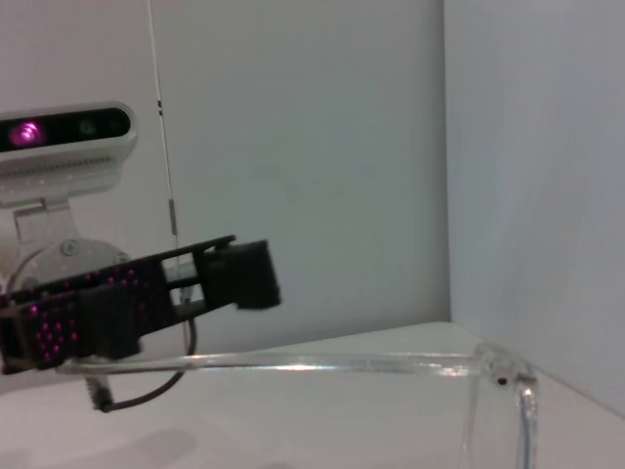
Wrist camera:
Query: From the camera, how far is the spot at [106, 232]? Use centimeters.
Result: The spot at [106, 232] sits about 69 cm away.
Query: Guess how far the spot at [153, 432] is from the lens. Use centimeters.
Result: I'd say 57 cm.
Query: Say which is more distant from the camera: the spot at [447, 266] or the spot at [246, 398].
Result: The farther one is the spot at [447, 266].
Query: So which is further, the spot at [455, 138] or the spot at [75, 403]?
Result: The farther one is the spot at [455, 138].
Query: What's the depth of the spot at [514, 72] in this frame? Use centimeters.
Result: Somewhere near 64 cm.
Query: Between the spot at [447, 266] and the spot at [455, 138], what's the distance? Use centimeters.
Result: Somewhere around 19 cm.
